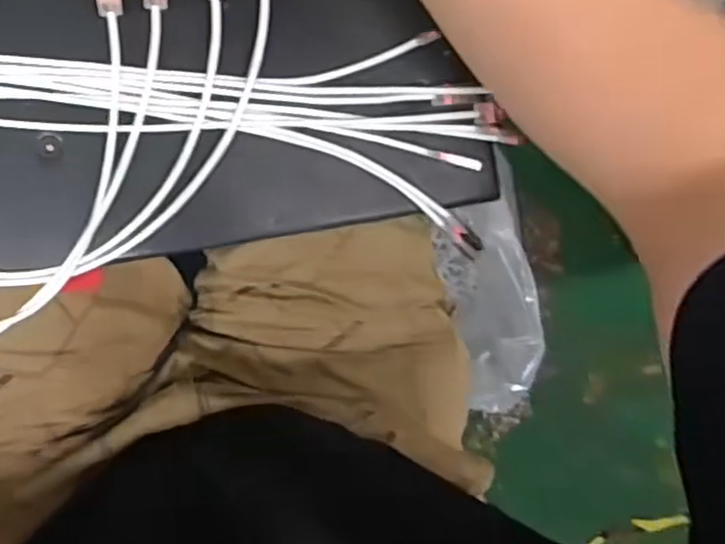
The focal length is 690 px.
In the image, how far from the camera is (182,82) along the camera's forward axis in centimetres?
34.7

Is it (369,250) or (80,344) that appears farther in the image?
(369,250)

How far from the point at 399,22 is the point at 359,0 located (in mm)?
26

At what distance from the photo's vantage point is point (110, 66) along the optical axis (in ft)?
1.101

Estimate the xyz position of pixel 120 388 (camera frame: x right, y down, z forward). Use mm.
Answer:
(-187, 90, 522)

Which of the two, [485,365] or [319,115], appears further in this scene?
[485,365]

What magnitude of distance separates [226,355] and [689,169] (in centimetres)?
36.7

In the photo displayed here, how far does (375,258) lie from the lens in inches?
21.81

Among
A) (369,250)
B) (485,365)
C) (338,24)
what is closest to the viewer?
(338,24)

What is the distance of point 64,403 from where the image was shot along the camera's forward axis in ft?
1.624

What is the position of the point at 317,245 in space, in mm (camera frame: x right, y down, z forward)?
(-38, -21, 545)

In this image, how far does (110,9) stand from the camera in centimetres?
33.0

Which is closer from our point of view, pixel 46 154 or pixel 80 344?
pixel 46 154

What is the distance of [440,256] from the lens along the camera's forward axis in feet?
3.624

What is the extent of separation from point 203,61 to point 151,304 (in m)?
0.271

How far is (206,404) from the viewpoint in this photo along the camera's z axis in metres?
0.505

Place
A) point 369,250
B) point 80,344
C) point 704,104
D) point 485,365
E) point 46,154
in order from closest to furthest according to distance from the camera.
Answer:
point 704,104
point 46,154
point 80,344
point 369,250
point 485,365

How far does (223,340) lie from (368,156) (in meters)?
0.253

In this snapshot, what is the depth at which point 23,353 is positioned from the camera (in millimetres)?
477

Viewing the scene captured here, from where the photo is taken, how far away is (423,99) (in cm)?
39.4

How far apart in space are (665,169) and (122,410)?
1.300 feet

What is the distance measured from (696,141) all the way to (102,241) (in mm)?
272

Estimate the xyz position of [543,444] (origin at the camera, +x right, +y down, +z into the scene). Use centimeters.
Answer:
(30.0, 29.7, 143.0)
